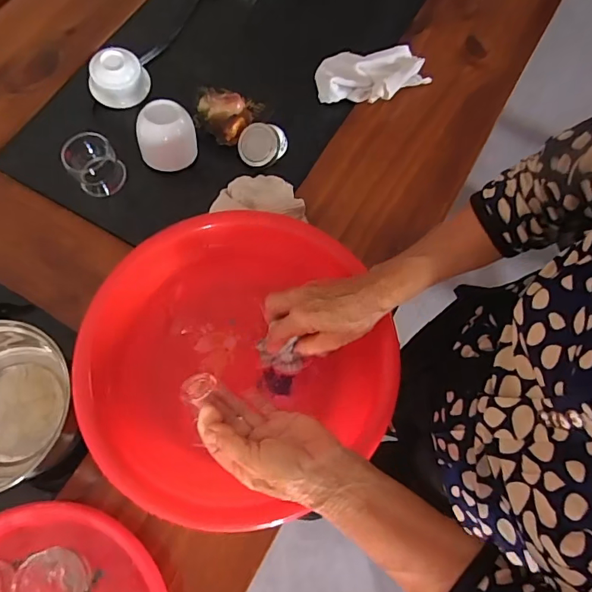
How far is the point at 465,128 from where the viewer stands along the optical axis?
2.100 ft

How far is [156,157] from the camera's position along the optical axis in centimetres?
60.7

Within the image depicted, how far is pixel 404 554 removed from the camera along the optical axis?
0.31 meters

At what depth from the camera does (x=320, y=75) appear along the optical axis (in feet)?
2.16

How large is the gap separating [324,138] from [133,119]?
0.928ft

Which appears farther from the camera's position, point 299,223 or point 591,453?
point 299,223

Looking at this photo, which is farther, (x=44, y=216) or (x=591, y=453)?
(x=44, y=216)

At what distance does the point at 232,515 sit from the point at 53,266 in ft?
1.24

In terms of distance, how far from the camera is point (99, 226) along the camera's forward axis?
595mm

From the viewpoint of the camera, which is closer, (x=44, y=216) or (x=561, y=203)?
(x=561, y=203)

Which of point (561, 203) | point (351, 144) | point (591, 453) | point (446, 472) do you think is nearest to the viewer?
point (591, 453)

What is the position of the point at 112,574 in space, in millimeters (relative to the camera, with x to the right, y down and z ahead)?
(-181, 274, 452)

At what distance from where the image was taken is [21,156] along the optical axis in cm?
61.9

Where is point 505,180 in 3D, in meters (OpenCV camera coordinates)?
(0.178, -0.097, 0.390)

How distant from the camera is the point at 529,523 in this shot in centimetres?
29.5

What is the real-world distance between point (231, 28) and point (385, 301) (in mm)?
593

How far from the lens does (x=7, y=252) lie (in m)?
0.57

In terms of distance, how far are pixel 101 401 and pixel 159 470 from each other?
8.5 cm

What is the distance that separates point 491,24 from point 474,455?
66.8 cm

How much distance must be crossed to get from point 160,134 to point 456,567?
0.55 m

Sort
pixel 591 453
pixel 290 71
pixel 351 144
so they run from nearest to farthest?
pixel 591 453, pixel 351 144, pixel 290 71

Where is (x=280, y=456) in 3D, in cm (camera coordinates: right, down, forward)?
(-1.2, 12.1, 34.9)

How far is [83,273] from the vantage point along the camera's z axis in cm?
57.0
